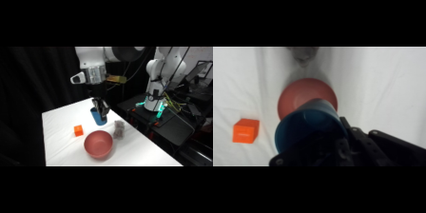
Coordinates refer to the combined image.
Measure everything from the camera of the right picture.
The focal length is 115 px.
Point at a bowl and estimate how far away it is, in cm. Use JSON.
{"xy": [306, 97], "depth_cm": 37.8}
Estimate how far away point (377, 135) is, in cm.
10.9
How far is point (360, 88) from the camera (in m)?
0.403
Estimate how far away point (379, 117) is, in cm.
44.6
